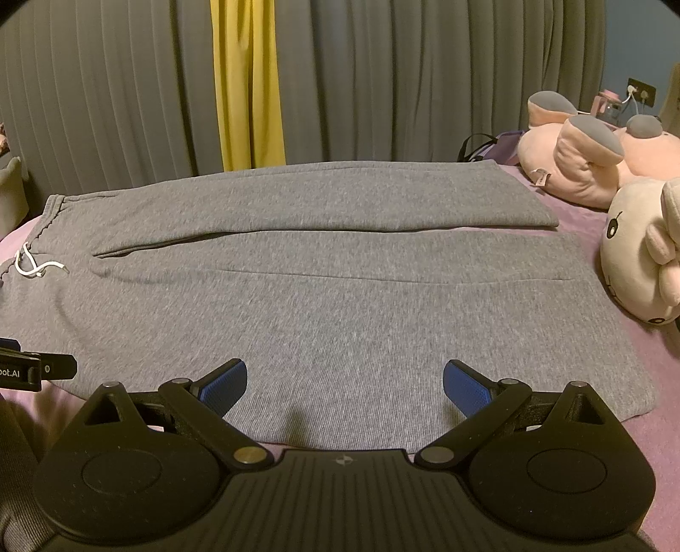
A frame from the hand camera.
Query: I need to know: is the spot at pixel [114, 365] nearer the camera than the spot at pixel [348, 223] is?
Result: yes
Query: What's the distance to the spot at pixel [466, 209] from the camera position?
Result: roughly 39.4 centimetres
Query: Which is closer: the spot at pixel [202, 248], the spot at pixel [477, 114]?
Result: the spot at pixel [202, 248]
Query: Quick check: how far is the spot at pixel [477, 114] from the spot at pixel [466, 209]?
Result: roughly 98.2 centimetres
